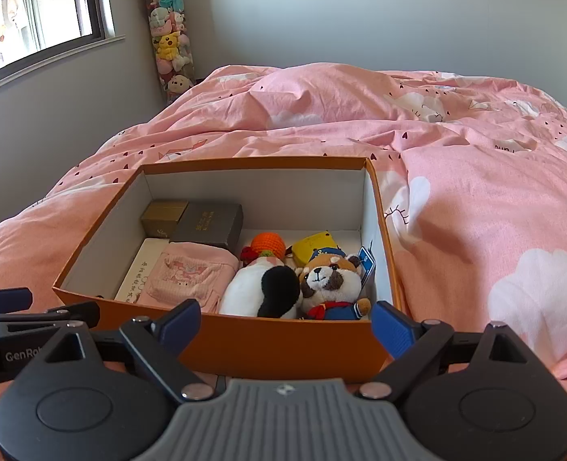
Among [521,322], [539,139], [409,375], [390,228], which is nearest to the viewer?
[409,375]

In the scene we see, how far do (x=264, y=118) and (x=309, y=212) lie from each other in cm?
38.4

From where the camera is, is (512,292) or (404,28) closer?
(512,292)

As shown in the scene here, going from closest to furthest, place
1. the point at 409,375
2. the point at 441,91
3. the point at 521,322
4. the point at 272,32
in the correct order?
the point at 409,375 < the point at 521,322 < the point at 441,91 < the point at 272,32

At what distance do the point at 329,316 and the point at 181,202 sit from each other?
24.6cm

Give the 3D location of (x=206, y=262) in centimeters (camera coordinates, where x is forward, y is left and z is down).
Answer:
(30.2, 7.9, 3.3)

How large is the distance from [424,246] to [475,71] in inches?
75.39

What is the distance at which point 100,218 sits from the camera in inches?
11.36

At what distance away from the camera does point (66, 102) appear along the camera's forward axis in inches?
46.00

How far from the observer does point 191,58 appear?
1.85 metres

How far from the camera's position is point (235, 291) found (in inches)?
10.23

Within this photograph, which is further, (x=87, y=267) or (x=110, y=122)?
(x=110, y=122)

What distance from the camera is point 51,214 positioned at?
311 millimetres

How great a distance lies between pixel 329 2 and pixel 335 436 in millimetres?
2074

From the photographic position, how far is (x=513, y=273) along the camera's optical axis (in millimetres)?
198

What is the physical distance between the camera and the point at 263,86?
771 mm

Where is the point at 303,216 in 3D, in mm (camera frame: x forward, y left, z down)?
(394, -26, -19)

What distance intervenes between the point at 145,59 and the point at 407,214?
80.33 inches

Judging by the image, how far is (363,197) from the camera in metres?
0.36

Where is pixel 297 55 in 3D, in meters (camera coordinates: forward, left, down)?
(1.771, -0.087, -1.159)

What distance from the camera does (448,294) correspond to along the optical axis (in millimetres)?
267

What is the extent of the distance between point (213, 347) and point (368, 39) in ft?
6.49

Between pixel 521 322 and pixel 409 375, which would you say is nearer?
pixel 409 375
